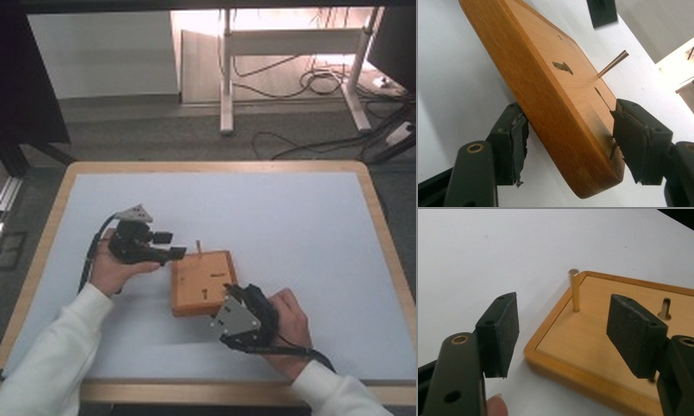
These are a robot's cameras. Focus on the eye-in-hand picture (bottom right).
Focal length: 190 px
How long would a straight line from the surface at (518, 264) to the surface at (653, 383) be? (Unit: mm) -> 170 millimeters
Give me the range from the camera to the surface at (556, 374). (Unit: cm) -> 14.1 centimeters
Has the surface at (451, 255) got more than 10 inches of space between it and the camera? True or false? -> false
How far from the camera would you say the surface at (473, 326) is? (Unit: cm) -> 15.7 centimeters
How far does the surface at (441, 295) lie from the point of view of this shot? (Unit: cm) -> 16.5 centimeters
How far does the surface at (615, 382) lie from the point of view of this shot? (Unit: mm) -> 126 millimeters
